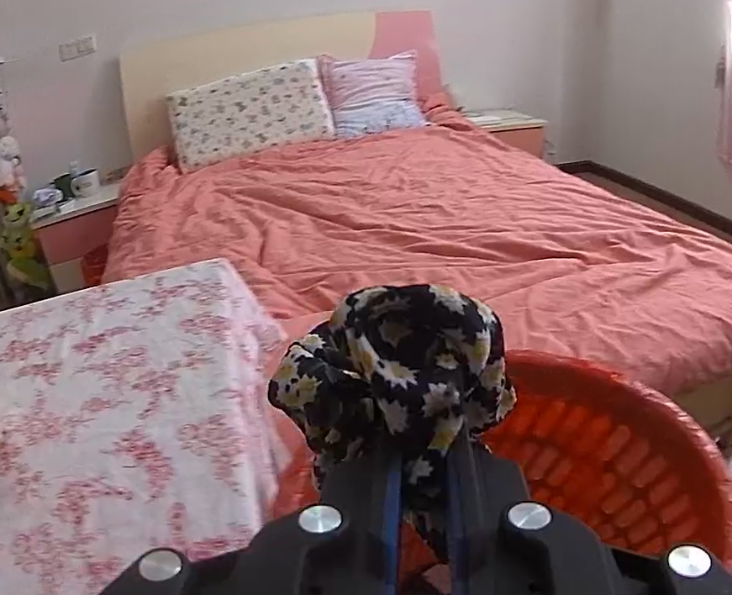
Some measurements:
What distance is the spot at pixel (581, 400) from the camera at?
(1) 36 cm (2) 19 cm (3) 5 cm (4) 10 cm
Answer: 1
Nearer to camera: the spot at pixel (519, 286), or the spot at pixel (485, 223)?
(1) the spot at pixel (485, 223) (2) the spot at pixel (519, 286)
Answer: 2
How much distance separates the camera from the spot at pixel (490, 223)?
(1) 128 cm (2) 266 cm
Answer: 1
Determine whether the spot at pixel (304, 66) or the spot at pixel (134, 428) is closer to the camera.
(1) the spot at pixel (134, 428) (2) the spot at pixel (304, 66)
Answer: 1
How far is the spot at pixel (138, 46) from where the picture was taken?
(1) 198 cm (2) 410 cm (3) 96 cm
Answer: 1
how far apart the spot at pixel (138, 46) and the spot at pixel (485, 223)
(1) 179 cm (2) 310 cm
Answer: 1
